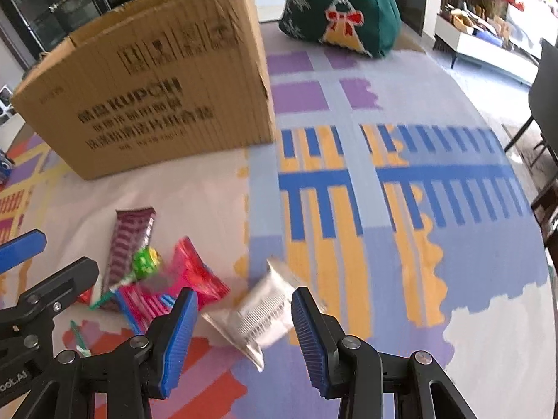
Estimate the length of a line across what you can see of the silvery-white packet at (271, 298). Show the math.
Actual size ≈ 5.9 cm
Edges: (230, 343), (294, 274)
Size in pixels = √((294 − 230)² + (343 − 274)²) = 94 px
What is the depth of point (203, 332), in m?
0.170
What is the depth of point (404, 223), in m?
0.173
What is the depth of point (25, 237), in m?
0.135
